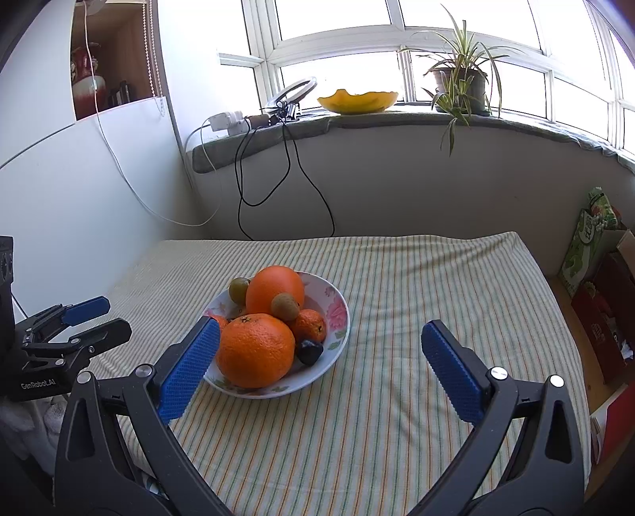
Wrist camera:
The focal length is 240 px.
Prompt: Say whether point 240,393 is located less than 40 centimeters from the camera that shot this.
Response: yes

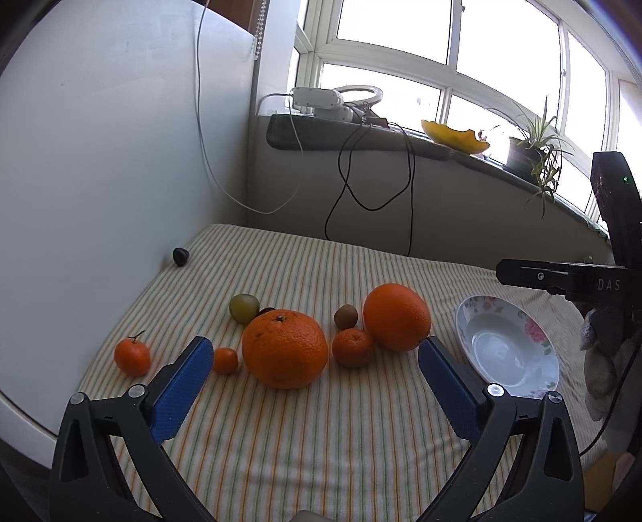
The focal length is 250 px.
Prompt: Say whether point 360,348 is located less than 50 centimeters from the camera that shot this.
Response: yes

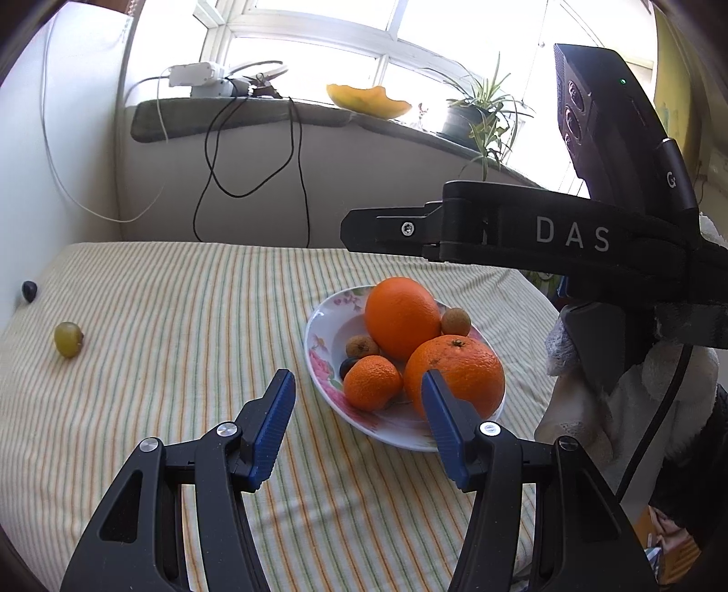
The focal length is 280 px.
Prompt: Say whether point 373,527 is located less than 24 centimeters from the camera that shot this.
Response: yes

